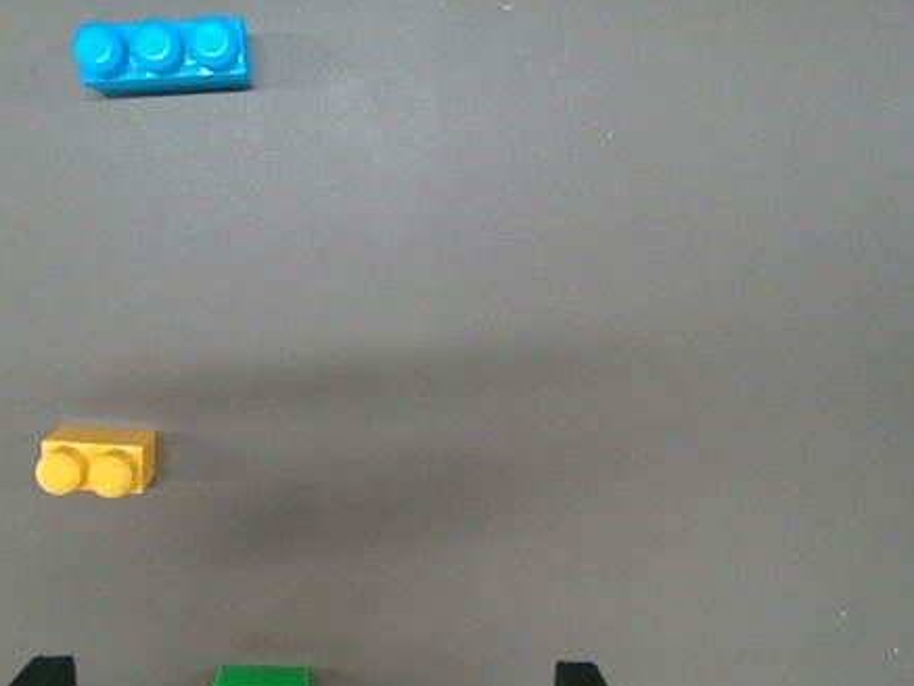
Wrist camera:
Want the blue three-stud brick at (164, 55) closer to the image centre? Push it from which side, left or right?
[1] right
[2] left
[2] left
To put the blue three-stud brick at (164, 55) dead centre, is aiming the camera a bit more to the left the correct fix?
[1] no
[2] yes
[2] yes
